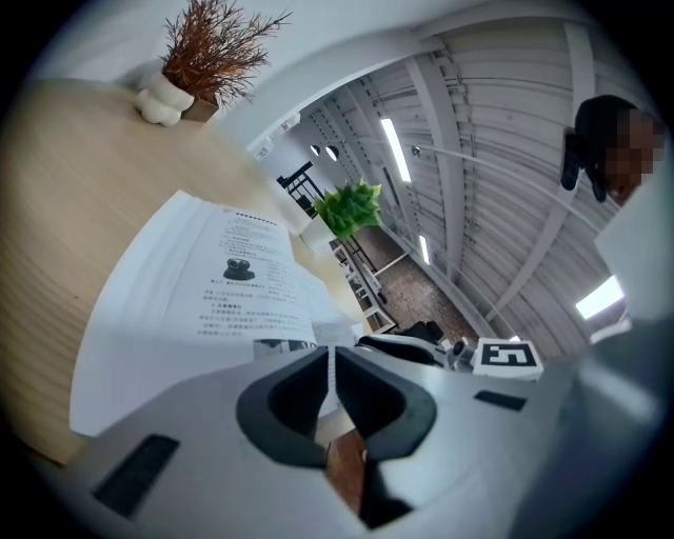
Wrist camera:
Input: I'd like the distance from the camera to the spot at pixel x=210, y=160.
Output: 0.26 m.
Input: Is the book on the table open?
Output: Yes, the book is lying open on the table.
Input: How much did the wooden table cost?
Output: I can't tell from the photo.
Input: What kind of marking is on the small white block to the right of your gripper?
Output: It has a black-and-white square marker pattern on it.
